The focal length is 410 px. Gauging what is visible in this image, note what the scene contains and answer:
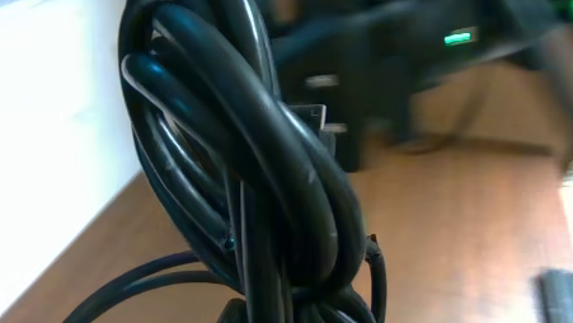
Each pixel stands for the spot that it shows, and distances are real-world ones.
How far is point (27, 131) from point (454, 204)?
0.707 m

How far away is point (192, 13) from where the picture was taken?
0.253 ft

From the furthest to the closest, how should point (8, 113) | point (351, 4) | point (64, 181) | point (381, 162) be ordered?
point (381, 162) → point (64, 181) → point (8, 113) → point (351, 4)

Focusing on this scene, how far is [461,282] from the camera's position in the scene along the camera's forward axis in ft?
1.949

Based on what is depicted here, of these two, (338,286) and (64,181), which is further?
(64,181)

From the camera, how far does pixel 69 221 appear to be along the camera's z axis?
70.4 cm

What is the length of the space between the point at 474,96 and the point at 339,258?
865 millimetres

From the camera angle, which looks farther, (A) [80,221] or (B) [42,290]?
(A) [80,221]

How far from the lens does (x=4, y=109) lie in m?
0.574

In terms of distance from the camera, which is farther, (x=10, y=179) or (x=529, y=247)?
(x=529, y=247)

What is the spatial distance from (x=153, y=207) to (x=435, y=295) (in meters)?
0.515

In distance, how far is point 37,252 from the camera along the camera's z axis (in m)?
0.649

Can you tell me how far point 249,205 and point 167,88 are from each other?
0.027m

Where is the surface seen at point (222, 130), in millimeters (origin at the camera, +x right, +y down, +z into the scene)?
(-12, -6, 75)

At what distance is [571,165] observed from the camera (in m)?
0.811

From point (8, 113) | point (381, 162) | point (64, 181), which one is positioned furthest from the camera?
point (381, 162)

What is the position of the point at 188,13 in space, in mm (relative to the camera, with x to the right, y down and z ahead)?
(-18, -27, 76)

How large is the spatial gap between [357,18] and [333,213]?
0.114m

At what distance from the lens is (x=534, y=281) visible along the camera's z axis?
58.6 cm

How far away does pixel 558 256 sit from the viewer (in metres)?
0.621

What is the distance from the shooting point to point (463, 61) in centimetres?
21.1

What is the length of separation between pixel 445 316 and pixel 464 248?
0.440 feet

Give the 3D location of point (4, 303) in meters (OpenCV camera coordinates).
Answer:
(-0.427, 0.214, 0.602)
